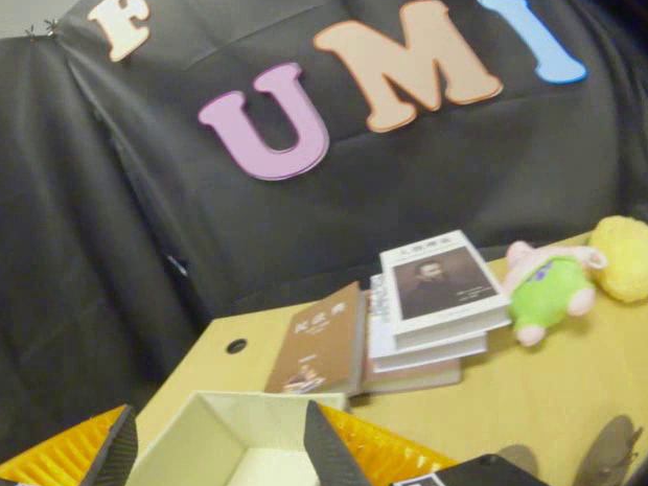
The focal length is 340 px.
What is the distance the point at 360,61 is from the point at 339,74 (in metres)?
0.067

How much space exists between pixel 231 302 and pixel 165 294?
227 millimetres

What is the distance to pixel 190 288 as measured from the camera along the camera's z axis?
3.370 feet

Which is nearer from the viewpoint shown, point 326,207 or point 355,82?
point 355,82

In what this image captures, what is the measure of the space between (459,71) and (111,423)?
0.881 metres

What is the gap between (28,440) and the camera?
42.4 centimetres

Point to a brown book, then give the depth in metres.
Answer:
(319, 343), 0.556 metres

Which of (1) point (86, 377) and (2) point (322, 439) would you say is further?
(1) point (86, 377)

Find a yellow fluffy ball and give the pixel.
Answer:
(630, 256)

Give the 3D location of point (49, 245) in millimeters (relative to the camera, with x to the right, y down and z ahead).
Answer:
(-699, -13, 684)

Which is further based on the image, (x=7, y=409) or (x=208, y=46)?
(x=208, y=46)

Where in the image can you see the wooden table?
(549, 400)

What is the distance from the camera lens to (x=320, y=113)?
79.1 centimetres

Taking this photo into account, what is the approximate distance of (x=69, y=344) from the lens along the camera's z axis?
64.1cm

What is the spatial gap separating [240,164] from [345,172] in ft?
0.929

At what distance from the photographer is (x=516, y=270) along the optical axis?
0.495m

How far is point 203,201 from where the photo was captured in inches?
37.88

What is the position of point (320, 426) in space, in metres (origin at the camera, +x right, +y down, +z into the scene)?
(0.003, 0.084, 0.122)

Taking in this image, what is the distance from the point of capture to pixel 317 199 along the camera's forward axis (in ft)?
2.939

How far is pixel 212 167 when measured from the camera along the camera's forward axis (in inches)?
35.91
